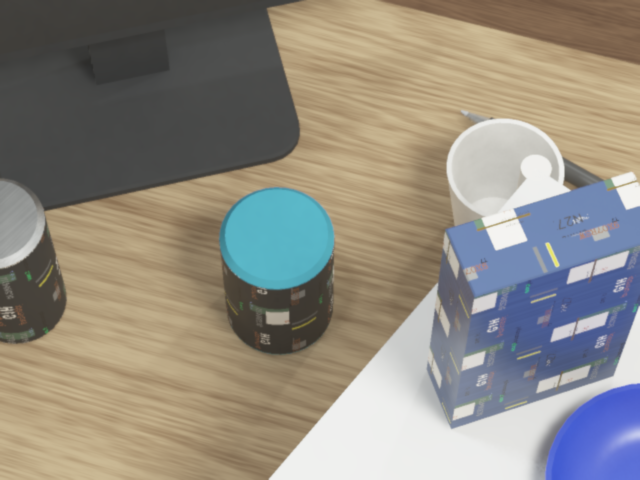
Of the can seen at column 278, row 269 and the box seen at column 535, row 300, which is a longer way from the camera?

can

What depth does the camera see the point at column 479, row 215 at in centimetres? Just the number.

118

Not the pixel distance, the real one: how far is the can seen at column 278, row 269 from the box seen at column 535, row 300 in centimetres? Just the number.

31

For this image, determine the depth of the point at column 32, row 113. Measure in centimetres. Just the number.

131

